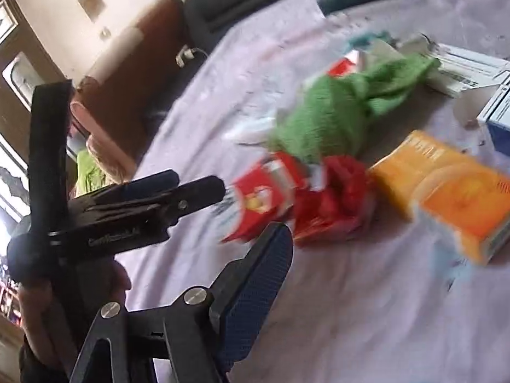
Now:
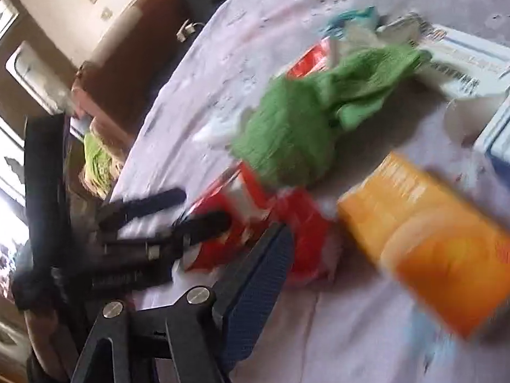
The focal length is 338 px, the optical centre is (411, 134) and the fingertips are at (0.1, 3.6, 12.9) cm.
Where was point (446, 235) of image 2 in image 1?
[461, 178]
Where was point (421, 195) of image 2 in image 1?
[439, 156]
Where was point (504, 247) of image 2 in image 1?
[504, 183]
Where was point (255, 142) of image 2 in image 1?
[300, 126]
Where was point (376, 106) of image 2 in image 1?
[399, 100]
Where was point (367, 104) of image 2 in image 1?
[392, 98]
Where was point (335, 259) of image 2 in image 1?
[371, 211]
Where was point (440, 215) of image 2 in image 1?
[455, 166]
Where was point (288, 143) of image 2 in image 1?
[333, 124]
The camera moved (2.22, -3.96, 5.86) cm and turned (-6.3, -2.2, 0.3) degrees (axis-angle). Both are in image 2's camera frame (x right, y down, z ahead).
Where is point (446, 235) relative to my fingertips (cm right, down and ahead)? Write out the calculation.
Match in image 1: (461, 178)
Lens distortion: small
With the camera's turn undone = (461, 178) rotated by (6.3, 2.2, -0.3) degrees = (474, 140)
Disparity in y = 140 - 235 = -95 px
Pixels from centre = 140 - 134 = 6 px
Depth = (focal length · move down - pixels from centre · move ahead) / disparity = (338 · (-3.96) - 6 · 5.86) / (-95) = (-1338.48 - 35.16) / (-95) = -1373.64 / (-95) = 14.5 cm
Right of the camera ≈ 1.6 cm
Down from the camera ≈ 4.5 cm
Offset = (right, down, depth) - fingertips = (1.6, 4.5, 14.5) - (0.1, 3.6, 12.9) = (1.5, 0.9, 1.6) cm
Would closing now pinch that exact spot? maybe
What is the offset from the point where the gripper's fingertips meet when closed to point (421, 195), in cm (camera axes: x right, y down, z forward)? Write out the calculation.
Match in image 1: (439, 156)
Lens distortion: small
With the camera's turn undone = (439, 156) rotated by (6.3, 2.2, -0.3) degrees = (452, 119)
Disparity in y = 119 - 195 = -76 px
Pixels from centre = 119 - 134 = -15 px
Depth = (focal length · move down - pixels from centre · move ahead) / disparity = (338 · (-3.96) - (-15) · 5.86) / (-76) = (-1338.48 - (-87.9)) / (-76) = -1250.58 / (-76) = 16.5 cm
Right of the camera = (x - centre x) · depth / focal length = (421 - 411) · 16.5 / 338 = 0.5 cm
Down from the camera = (y - centre y) · depth / focal length = (195 - 134) · 16.5 / 338 = 3.0 cm
Offset = (right, down, depth) - fingertips = (0.5, 3.0, 16.5) - (0.1, 3.6, 12.9) = (0.4, -0.6, 3.6) cm
Would closing now pinch that exact spot? no
